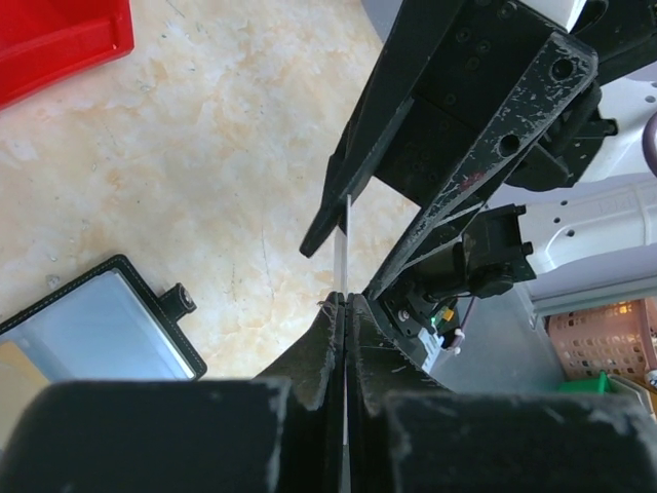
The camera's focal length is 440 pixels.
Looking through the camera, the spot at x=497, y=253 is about 457 mm away.
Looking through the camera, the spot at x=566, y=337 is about 824 mm away.
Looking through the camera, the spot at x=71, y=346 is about 265 mm away.
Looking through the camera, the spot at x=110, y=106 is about 334 mm away.
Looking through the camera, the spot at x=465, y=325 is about 618 mm away.
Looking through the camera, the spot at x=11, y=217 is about 269 mm away.
